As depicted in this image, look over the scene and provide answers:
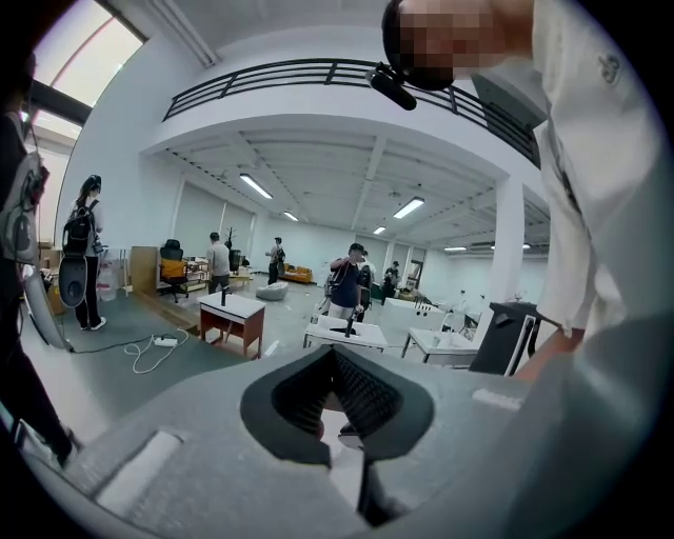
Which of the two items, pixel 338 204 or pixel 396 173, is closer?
pixel 396 173

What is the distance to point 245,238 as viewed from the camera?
5544 mm

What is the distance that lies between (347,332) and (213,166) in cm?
419.2

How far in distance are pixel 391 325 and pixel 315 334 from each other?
2.995 metres

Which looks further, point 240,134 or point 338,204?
point 338,204

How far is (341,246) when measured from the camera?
5.283m

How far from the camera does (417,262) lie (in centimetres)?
467.8

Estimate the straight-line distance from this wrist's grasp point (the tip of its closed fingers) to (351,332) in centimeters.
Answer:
147.4

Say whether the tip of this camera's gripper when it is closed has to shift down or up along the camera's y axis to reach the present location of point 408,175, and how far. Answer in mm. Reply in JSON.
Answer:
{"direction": "up", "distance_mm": 1529}

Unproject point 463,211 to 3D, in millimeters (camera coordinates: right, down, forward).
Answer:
(2455, -1075, 2425)

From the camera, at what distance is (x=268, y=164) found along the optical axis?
258.4cm

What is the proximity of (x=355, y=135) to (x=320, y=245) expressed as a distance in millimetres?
3938

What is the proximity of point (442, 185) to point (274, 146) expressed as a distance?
2773 mm

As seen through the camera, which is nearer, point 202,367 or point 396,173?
point 202,367

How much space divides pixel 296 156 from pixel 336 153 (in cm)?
69.7

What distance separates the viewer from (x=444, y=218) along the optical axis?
118.87 inches

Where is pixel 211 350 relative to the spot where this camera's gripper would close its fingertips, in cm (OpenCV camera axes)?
(-130.6, 81.8, 120.5)

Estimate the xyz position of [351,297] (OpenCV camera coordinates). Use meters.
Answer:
(0.226, 0.400, 2.091)

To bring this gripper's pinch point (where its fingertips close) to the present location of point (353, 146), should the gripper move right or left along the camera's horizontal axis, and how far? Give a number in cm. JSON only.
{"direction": "right", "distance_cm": 24.9}

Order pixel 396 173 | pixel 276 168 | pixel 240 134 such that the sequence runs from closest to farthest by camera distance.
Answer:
1. pixel 240 134
2. pixel 396 173
3. pixel 276 168

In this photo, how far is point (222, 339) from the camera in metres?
1.730

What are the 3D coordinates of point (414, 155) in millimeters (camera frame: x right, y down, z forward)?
(1041, -1464, 1681)

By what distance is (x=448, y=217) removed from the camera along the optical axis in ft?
9.558

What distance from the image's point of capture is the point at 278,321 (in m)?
2.936

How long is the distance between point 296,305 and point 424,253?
13.692 feet

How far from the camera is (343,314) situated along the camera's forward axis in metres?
2.127

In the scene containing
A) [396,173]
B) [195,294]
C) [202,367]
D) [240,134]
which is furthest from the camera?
[195,294]
